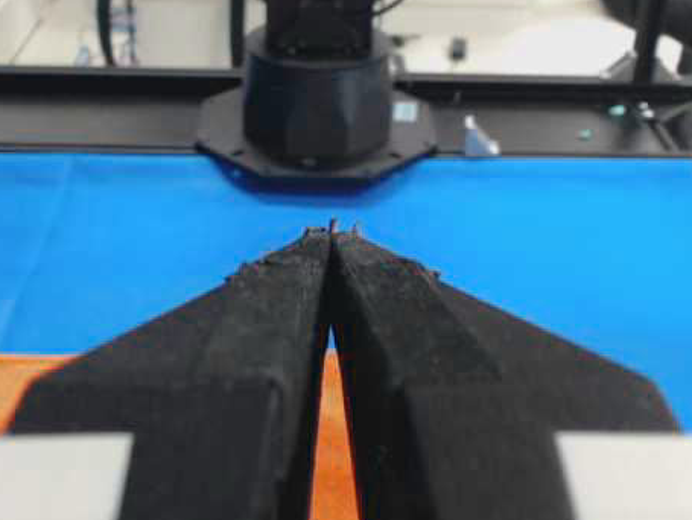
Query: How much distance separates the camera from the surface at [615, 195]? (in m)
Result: 0.779 m
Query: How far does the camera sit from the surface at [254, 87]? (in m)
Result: 0.768 m
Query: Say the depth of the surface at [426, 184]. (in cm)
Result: 78.6 cm
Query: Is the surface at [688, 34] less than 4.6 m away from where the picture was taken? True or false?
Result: true
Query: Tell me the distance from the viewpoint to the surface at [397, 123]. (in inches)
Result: 33.3 in
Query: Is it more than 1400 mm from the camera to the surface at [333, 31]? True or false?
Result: false
